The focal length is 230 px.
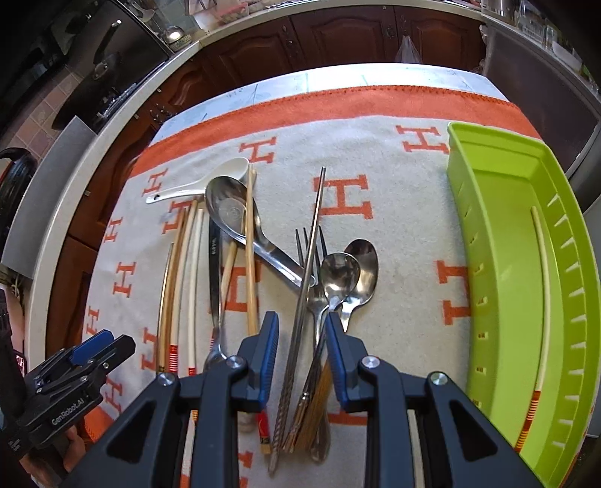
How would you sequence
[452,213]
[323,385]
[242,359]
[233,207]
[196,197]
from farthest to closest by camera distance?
[196,197] > [233,207] > [452,213] > [323,385] > [242,359]

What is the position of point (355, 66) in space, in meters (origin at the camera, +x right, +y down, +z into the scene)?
(0.088, -0.314, 0.269)

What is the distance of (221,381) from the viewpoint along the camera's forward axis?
0.217ft

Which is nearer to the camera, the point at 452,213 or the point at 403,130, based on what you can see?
the point at 452,213

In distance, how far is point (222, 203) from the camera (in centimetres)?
18.0

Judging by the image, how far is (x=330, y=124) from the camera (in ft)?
0.704

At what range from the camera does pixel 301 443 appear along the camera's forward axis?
113 mm

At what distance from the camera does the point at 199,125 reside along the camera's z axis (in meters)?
0.300

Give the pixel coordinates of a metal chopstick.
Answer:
[309,270]

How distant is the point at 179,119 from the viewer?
0.357m

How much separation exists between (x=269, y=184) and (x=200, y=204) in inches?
3.17

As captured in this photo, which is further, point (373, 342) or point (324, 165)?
point (324, 165)

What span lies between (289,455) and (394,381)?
113mm

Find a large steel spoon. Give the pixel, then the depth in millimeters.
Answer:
[240, 218], 183 millimeters

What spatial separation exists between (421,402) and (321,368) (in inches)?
3.05

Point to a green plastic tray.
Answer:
(500, 233)

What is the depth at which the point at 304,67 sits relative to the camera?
25.55 inches

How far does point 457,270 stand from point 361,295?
0.072m

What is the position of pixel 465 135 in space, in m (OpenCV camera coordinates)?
(0.128, -0.096, 0.125)

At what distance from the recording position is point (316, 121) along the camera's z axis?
222 millimetres
